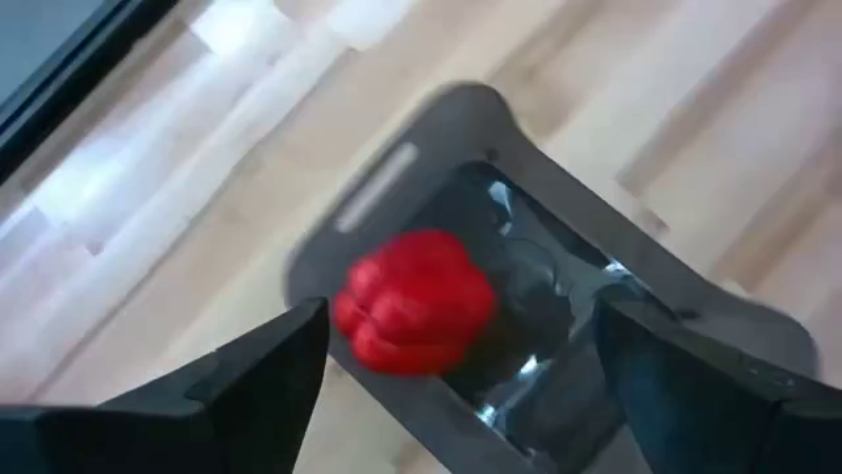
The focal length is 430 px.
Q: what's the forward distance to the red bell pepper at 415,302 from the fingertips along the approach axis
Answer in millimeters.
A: 74 millimeters.
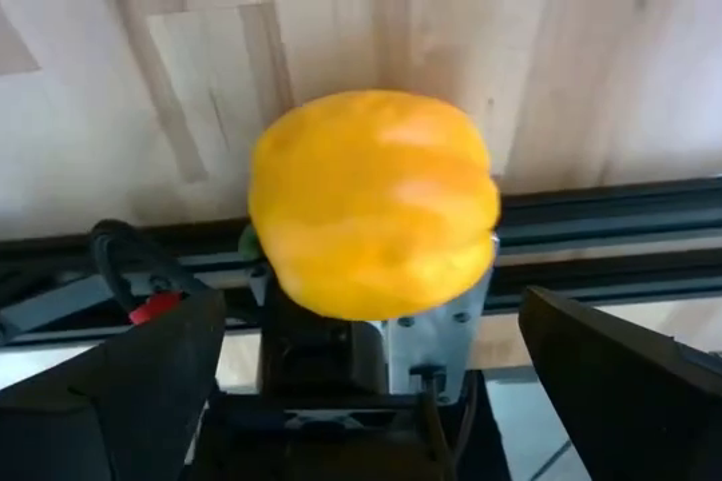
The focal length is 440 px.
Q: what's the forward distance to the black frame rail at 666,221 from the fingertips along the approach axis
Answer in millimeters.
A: 98 millimeters.
